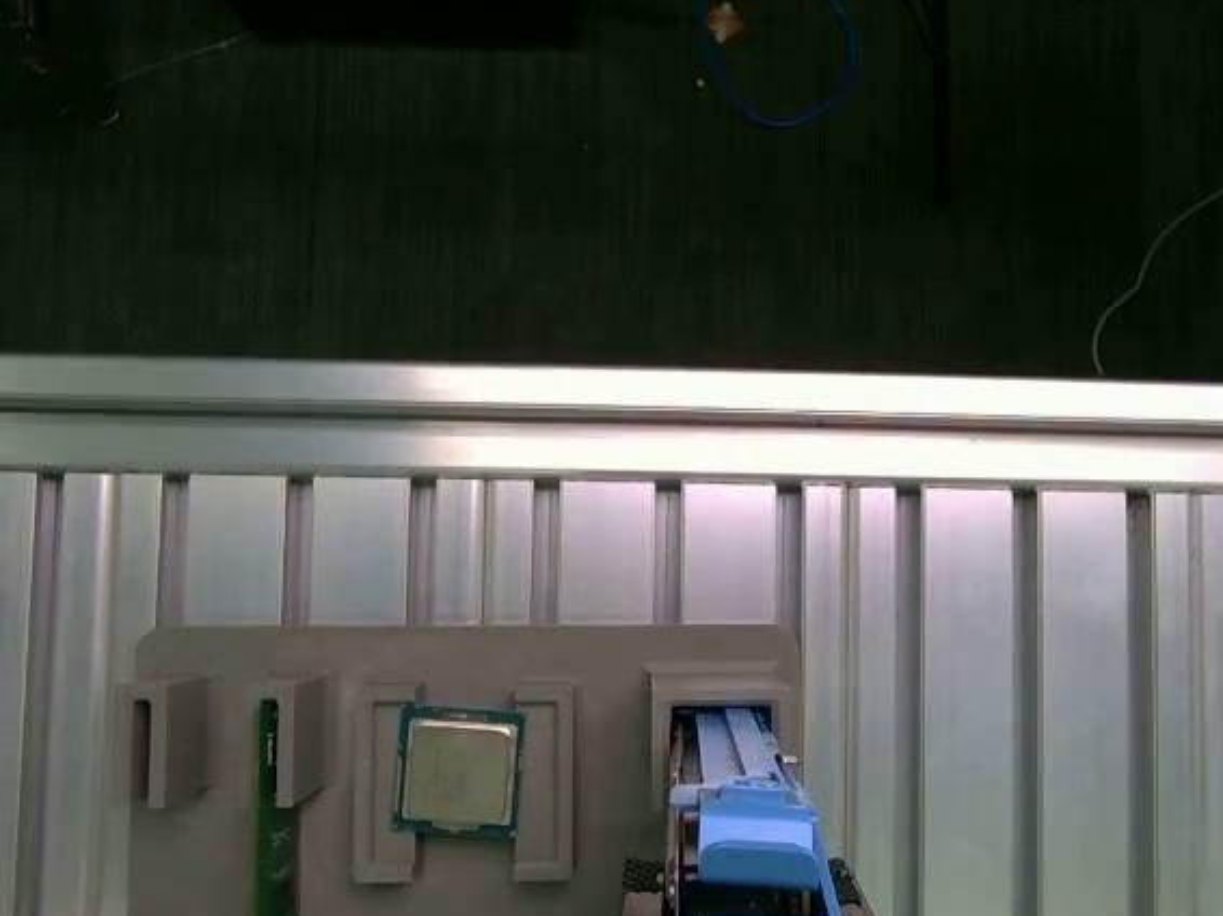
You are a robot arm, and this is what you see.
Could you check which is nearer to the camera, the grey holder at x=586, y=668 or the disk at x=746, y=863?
The disk.

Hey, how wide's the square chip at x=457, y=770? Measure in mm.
Approximately 36 millimetres.

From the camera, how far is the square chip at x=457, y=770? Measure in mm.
Approximately 253 millimetres.

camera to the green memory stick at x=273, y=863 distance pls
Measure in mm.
Approximately 245 millimetres.

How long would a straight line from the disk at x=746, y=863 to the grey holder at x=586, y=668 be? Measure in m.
Approximately 0.15 metres.

